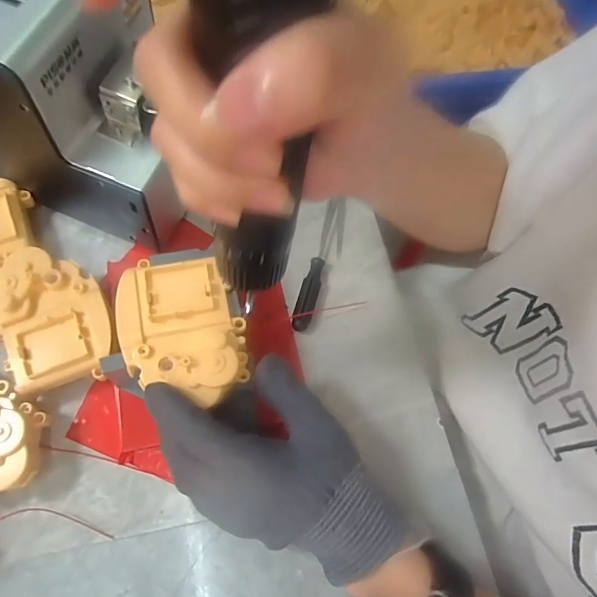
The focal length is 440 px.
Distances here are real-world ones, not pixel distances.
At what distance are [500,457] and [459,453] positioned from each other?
49 mm

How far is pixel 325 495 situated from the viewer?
0.751 feet

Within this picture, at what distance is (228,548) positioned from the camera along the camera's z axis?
0.266 m

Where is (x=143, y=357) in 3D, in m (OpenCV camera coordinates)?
(-0.093, 0.035, 0.252)

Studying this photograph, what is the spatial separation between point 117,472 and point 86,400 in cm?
5.8

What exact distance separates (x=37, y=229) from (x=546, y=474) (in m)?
0.396

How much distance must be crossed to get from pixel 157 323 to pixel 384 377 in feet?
0.547

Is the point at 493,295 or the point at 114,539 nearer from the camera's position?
the point at 114,539

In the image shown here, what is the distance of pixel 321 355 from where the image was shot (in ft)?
1.055

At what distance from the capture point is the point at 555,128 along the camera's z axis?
9.86 inches

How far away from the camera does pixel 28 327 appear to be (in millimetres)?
271

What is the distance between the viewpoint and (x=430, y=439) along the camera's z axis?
31.1 centimetres

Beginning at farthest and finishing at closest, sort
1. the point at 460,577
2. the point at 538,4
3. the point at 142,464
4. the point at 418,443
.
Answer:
the point at 538,4 > the point at 418,443 > the point at 142,464 > the point at 460,577

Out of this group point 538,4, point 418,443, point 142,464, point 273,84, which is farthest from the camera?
point 538,4

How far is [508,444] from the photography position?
0.988 ft

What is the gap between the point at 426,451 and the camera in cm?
30.7

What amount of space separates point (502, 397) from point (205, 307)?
0.711 feet

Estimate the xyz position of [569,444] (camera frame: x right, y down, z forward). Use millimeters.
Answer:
(154, 85, 264)

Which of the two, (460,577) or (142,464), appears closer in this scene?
(460,577)

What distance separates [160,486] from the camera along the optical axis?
274 mm

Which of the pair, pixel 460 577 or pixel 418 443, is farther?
pixel 418 443

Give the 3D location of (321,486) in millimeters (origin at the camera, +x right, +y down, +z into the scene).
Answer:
(12, 100, 230)

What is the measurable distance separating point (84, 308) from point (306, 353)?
0.159 m
